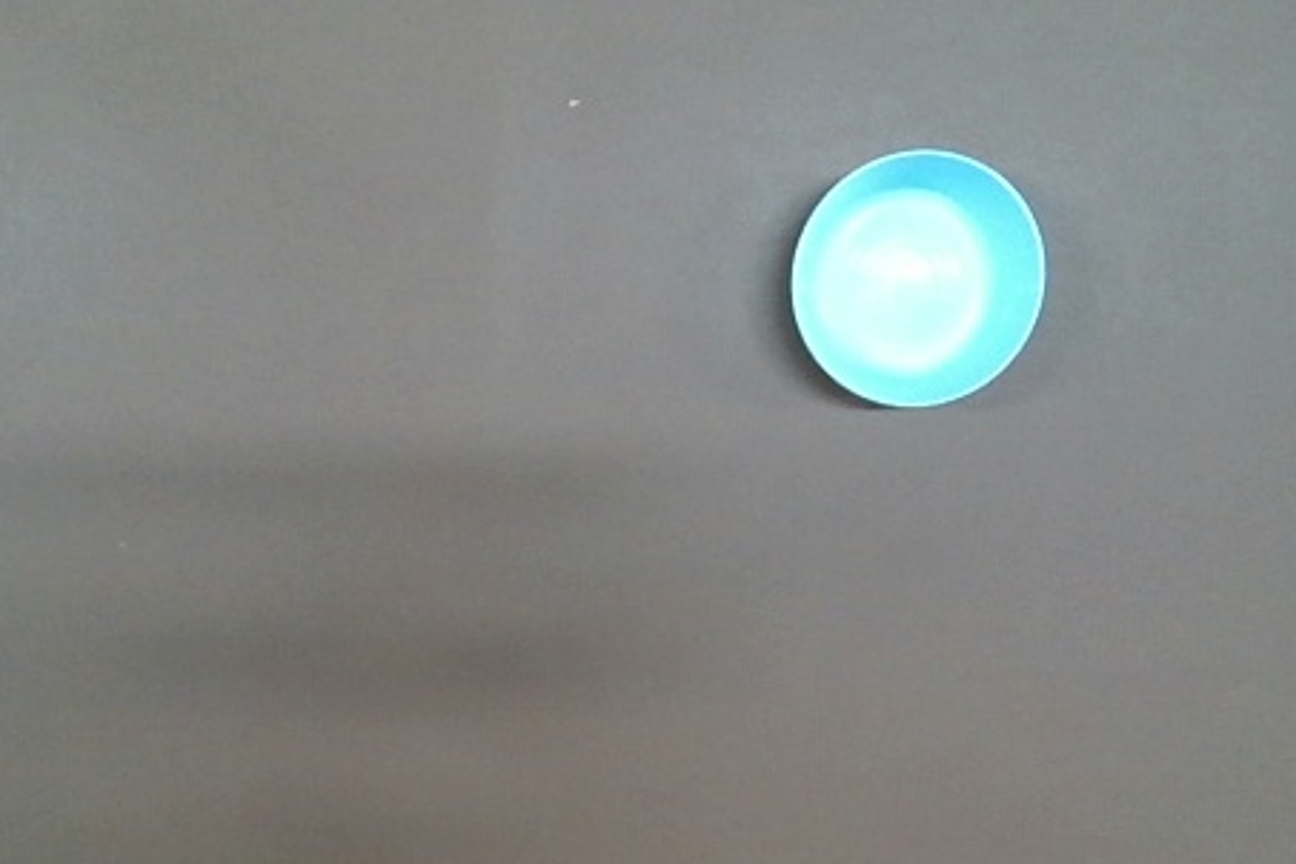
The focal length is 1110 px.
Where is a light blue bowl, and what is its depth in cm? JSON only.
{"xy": [922, 256], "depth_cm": 56.3}
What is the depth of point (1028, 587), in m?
0.60
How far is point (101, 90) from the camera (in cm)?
57.0
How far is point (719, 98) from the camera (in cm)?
55.5
